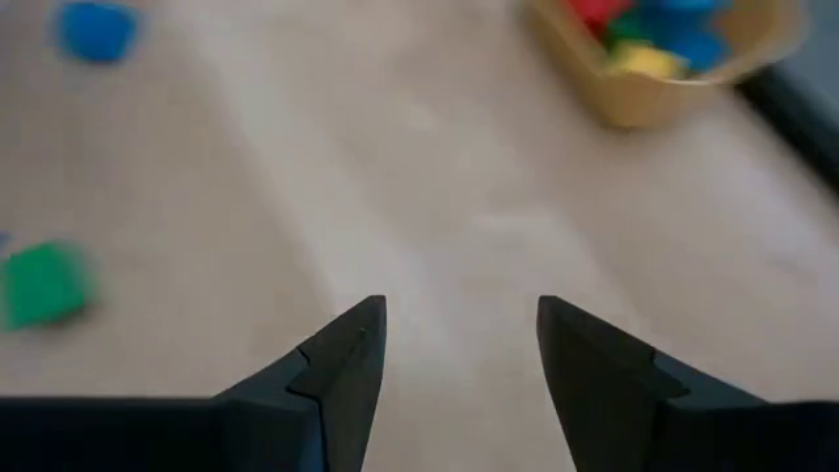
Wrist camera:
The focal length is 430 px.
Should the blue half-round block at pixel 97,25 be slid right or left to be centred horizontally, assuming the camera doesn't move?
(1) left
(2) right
2
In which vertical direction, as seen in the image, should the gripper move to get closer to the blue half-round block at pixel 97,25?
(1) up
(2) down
1
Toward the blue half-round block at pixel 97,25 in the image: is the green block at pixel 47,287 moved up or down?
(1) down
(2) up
2
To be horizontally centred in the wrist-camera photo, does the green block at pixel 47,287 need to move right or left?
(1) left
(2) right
2
